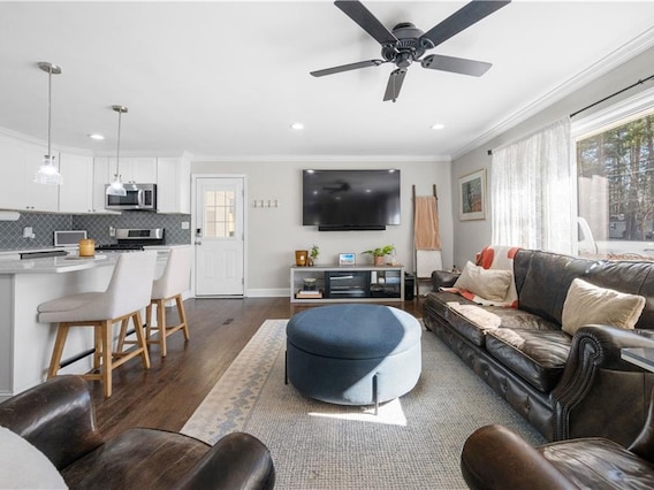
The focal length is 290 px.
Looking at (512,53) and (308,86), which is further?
(308,86)

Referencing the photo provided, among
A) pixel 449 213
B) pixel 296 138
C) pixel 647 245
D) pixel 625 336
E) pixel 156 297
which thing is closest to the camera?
pixel 625 336

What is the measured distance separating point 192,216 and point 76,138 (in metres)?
1.76

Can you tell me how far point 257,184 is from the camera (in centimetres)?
501

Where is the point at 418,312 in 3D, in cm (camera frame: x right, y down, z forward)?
(127, 93, 393)

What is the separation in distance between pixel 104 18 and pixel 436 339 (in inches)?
140

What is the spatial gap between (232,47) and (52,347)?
2.46 metres

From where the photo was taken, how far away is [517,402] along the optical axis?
61.5 inches

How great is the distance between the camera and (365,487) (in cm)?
124

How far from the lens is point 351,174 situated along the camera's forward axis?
484 centimetres

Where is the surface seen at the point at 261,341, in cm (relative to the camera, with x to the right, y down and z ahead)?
(-65, 98, 300)

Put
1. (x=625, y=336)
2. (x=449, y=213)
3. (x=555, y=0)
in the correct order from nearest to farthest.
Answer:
(x=625, y=336)
(x=555, y=0)
(x=449, y=213)

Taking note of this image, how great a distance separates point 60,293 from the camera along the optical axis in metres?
2.23

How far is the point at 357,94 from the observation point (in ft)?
9.00

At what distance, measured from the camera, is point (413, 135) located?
3.89m

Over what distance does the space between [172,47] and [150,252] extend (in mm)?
1488

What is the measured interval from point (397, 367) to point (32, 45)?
10.8 feet

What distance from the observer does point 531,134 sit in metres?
2.91

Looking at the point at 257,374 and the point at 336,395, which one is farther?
the point at 257,374

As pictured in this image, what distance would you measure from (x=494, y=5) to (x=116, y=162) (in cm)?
543

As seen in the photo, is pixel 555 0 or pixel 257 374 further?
pixel 257 374

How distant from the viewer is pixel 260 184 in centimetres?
501

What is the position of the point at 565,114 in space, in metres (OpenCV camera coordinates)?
(2.23, -1.22, 2.57)
